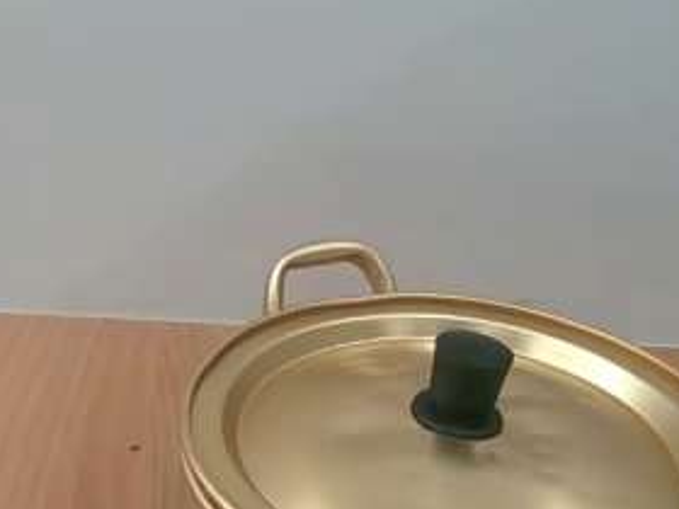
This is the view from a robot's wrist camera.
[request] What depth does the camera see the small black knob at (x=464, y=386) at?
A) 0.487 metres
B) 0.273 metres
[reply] B) 0.273 metres
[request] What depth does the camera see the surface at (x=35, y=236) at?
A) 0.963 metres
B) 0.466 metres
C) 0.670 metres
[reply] B) 0.466 metres
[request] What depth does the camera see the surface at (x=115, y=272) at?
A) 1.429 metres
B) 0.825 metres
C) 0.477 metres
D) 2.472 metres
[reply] C) 0.477 metres
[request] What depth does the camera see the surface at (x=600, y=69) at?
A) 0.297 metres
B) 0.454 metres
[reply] B) 0.454 metres
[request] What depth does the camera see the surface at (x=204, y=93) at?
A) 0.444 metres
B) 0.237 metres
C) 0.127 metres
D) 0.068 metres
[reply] A) 0.444 metres
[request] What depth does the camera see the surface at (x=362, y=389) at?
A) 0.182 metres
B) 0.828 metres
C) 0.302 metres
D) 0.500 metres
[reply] C) 0.302 metres
